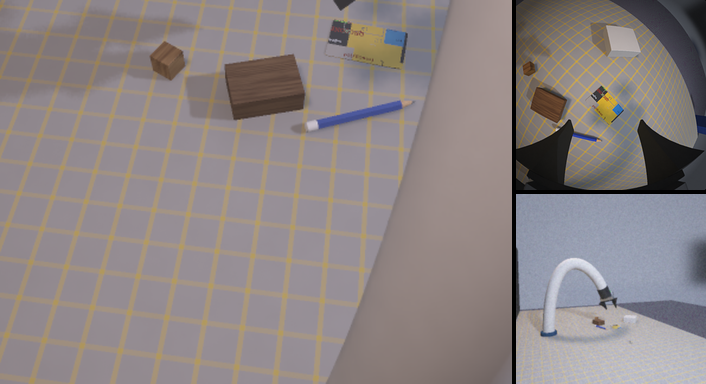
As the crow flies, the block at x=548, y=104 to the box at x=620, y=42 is 21.6 centimeters.
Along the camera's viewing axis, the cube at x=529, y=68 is 12.5 centimeters out.
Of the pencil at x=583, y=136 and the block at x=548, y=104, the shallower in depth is the block.
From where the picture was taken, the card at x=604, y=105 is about 20.3 centimeters away.
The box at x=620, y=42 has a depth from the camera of 17.9 centimeters.
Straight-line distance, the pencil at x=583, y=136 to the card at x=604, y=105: 9.4 centimeters.
